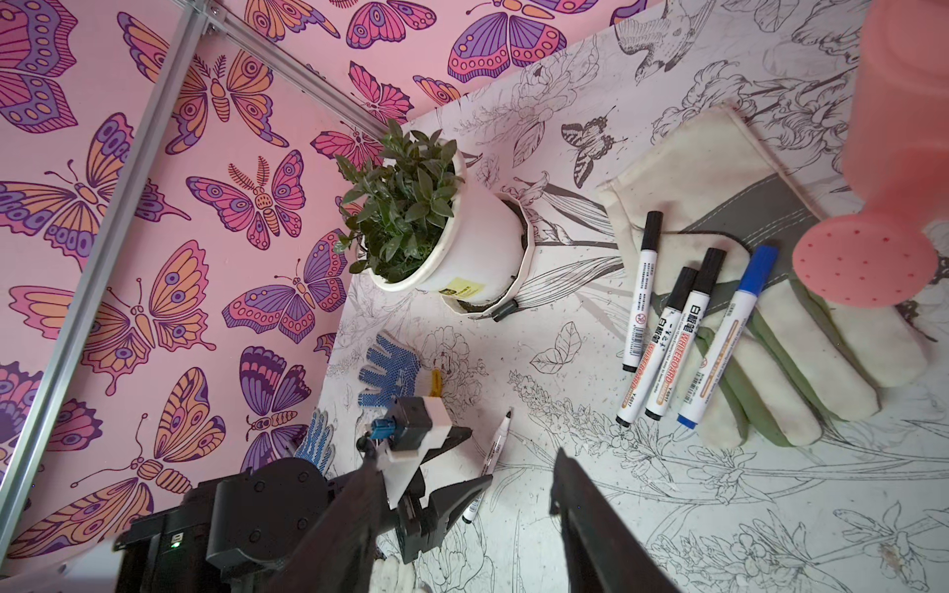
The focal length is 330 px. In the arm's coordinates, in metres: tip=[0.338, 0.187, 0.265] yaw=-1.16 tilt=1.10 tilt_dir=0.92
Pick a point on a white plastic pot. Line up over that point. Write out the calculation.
White plastic pot: at (477, 246)
Where the gripper would land: (687, 458)
Error right in the picture ≈ -0.127 m
Error up in the picture ≈ 0.191 m
Picture right, in the arm's axes = (cos(yaw), sin(yaw)) = (cos(-1.16), sin(-1.16)) = (0.399, -0.917)
Picture up, in the arm's axes = (-sin(yaw), cos(yaw)) = (0.917, 0.399)
Move = error right × picture right + error up × picture up = -0.127 × (0.399, -0.917) + 0.191 × (0.917, 0.399) = (0.124, 0.193) m
Target = tip + move = (0.338, 0.187) + (0.124, 0.193) = (0.462, 0.380) m
Length of the move = √(0.124² + 0.193²) = 0.229 m
Lined up to begin with (within 0.02 m)? 0.229 ≥ 0.02, so no
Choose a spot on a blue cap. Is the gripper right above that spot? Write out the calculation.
Blue cap: at (759, 267)
Where the gripper would land: (687, 458)
Error right in the picture ≈ 0.081 m
Error up in the picture ≈ 0.118 m
Picture right, in the arm's axes = (cos(yaw), sin(yaw)) = (cos(-1.16), sin(-1.16)) = (0.399, -0.917)
Picture up, in the arm's axes = (-sin(yaw), cos(yaw)) = (0.917, 0.399)
Move = error right × picture right + error up × picture up = 0.081 × (0.399, -0.917) + 0.118 × (0.917, 0.399) = (0.141, -0.027) m
Target = tip + move = (0.338, 0.187) + (0.141, -0.027) = (0.479, 0.160) m
Length of the move = √(0.141² + (-0.027)²) = 0.144 m
Lined up (within 0.02 m)? 0.144 ≥ 0.02, so no
